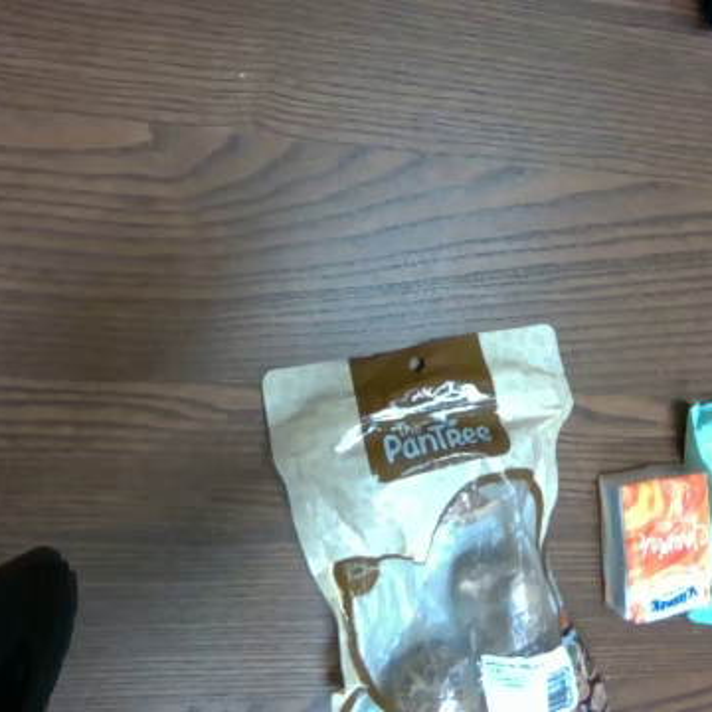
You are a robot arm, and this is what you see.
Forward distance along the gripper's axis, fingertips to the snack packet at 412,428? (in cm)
19.2 centimetres.

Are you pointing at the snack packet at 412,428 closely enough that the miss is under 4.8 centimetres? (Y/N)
N.

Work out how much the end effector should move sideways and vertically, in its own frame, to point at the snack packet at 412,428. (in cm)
Right: 0.5 centimetres / down: 9.5 centimetres.

